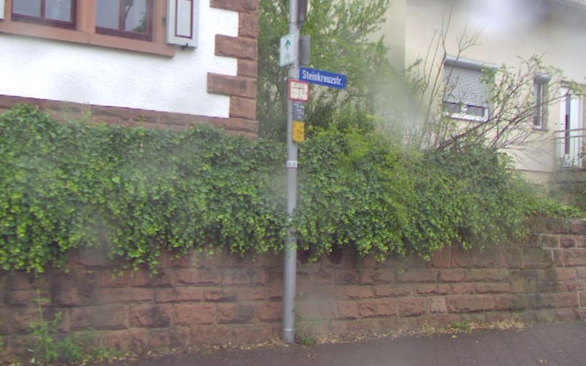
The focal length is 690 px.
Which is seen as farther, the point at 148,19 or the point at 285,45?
the point at 148,19

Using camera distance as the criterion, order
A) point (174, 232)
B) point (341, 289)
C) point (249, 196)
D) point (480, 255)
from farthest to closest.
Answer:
point (480, 255)
point (341, 289)
point (249, 196)
point (174, 232)

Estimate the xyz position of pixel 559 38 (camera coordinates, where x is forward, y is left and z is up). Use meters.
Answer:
(19.03, -6.57, 3.52)

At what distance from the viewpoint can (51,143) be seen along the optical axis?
5.90 m

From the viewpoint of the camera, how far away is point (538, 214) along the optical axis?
10098 millimetres

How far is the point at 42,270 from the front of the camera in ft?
18.8

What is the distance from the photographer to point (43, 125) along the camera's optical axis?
19.4 feet

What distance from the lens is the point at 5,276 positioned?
553 centimetres

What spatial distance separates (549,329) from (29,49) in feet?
21.3

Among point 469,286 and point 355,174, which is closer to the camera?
point 355,174

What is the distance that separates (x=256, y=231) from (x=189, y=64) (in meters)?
2.89

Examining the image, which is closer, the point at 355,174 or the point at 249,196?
the point at 249,196

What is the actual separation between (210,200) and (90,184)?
4.16 feet

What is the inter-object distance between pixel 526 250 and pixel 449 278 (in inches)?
60.7

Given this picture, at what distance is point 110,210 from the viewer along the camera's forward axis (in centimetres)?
618

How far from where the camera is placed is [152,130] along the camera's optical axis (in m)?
6.62

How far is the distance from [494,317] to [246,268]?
312 cm

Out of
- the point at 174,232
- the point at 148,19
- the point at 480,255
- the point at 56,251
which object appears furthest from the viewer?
the point at 480,255

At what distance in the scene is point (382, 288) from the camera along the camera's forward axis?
814 cm

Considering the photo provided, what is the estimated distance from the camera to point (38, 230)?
5723mm

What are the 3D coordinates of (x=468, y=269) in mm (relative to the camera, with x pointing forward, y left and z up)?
(9116, -2135, -1039)

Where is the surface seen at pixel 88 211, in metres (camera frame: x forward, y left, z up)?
(5.91, 1.82, -0.25)

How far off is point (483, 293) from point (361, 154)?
8.37 feet
